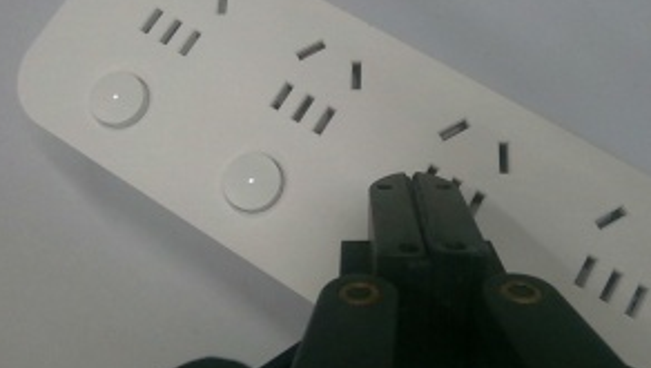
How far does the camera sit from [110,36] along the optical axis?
0.130 metres

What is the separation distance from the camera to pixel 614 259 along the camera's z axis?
105 millimetres

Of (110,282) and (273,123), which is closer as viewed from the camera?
(273,123)

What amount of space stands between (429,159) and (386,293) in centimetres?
5.3

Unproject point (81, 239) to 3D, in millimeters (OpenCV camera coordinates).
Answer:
(-75, 17, 153)

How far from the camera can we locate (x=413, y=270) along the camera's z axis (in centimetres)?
7.1

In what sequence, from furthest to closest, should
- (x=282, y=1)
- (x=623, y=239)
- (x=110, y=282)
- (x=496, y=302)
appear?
1. (x=110, y=282)
2. (x=282, y=1)
3. (x=623, y=239)
4. (x=496, y=302)

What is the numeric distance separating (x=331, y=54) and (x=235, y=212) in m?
0.046

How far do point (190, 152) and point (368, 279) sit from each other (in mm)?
67

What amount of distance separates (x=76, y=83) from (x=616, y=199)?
136mm

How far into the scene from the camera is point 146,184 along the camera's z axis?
121 mm

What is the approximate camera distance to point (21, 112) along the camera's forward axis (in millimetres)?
164

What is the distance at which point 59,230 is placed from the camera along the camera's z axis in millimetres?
154

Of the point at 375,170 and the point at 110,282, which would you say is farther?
the point at 110,282

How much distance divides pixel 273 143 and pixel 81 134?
4.9cm

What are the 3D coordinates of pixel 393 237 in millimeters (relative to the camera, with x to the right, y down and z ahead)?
(11, 8, 75)

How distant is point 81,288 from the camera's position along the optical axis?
15.0cm

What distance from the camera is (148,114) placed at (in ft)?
0.409

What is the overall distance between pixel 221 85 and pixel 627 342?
11.2cm

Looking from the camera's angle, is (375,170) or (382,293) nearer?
(382,293)

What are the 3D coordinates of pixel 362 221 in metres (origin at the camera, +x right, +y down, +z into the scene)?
(0.009, 0.009, 0.113)

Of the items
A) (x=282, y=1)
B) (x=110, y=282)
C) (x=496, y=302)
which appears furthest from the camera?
(x=110, y=282)

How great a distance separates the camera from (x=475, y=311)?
0.070 metres
